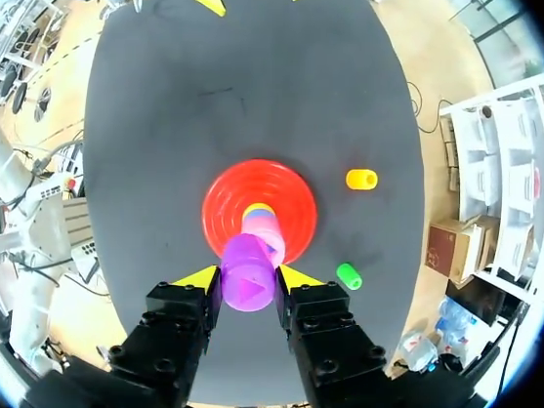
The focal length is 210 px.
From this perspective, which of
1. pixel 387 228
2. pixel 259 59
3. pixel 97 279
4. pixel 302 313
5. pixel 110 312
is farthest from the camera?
pixel 110 312

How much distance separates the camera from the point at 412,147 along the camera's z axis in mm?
312

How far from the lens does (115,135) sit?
0.284m

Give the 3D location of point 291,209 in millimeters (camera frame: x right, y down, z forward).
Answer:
(28, 8, 293)

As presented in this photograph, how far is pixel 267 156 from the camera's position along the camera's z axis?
0.305 m

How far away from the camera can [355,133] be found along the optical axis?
30.6 centimetres

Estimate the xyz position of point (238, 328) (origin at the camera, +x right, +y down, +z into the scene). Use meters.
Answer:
(-0.059, 0.243, 0.346)

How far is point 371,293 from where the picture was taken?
1.136 ft

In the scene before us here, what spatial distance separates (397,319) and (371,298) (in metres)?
0.130

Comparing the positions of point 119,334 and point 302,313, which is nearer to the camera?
point 302,313

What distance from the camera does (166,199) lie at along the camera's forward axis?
0.306m

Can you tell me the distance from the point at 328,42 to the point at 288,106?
16.4 centimetres

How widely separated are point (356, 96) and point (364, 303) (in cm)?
38.5

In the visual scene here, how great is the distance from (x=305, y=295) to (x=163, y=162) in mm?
304

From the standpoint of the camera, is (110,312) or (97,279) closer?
(97,279)

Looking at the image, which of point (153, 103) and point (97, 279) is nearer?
point (153, 103)

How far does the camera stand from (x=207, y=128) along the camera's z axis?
0.295 metres

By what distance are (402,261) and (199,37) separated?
575mm

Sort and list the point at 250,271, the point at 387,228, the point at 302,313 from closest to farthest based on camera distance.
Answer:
the point at 302,313 < the point at 250,271 < the point at 387,228

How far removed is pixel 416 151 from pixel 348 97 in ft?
0.552

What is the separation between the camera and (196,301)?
0.076 m

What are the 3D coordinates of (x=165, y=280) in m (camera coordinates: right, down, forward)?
(-0.193, 0.145, 0.326)

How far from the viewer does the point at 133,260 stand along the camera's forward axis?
0.319 meters
